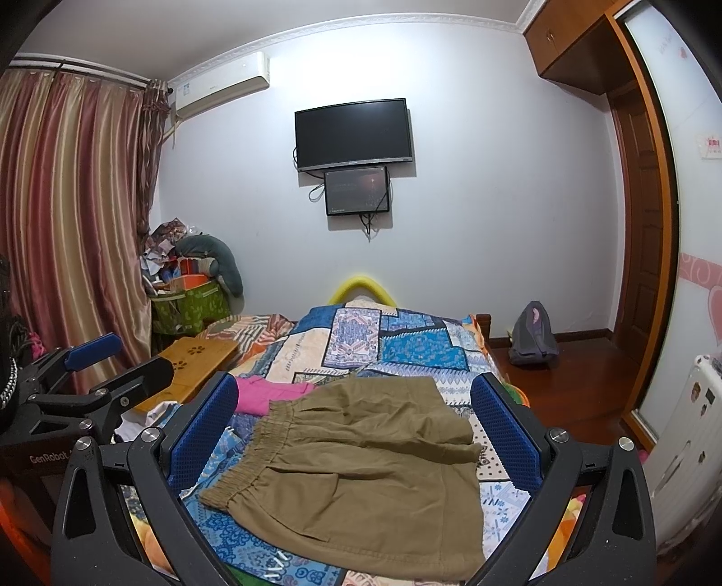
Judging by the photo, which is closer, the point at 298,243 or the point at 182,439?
the point at 182,439

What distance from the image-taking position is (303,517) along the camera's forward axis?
0.246 m

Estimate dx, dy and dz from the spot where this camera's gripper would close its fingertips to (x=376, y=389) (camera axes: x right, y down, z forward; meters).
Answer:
(0.049, 0.157, 0.447)

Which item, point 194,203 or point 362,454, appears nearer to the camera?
point 362,454

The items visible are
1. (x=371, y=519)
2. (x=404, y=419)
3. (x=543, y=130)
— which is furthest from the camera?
(x=543, y=130)

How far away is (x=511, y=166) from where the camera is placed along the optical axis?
1474 mm

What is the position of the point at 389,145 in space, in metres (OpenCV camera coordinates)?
(0.222, -0.950, 1.521)

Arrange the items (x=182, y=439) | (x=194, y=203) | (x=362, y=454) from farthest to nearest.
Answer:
(x=194, y=203) > (x=362, y=454) > (x=182, y=439)

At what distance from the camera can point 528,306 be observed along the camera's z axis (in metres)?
1.677

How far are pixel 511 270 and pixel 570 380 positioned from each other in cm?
84.4

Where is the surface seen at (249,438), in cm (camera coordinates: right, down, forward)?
(-19.7, 26.4, 45.4)

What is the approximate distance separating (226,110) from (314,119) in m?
0.811

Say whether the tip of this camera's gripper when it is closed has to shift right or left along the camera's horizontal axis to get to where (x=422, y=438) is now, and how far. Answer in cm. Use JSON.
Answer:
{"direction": "right", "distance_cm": 11.1}

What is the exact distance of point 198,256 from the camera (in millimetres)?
1772

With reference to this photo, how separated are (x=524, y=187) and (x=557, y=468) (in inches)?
77.90

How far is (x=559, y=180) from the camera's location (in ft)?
4.668

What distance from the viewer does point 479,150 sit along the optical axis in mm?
1487

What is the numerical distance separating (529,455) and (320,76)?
2169 mm

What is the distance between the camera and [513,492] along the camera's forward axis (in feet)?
1.012

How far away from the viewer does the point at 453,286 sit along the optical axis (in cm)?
177.4

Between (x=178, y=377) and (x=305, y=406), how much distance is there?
578mm

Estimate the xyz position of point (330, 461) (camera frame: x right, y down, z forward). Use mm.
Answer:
(-32, 231, 347)

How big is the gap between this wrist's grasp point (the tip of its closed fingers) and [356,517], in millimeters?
247

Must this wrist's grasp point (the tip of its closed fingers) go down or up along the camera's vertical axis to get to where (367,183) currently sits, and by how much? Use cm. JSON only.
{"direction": "up", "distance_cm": 74.9}

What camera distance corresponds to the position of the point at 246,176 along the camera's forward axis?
5.826 feet

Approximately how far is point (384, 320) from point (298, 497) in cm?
79.4

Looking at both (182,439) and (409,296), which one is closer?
(182,439)
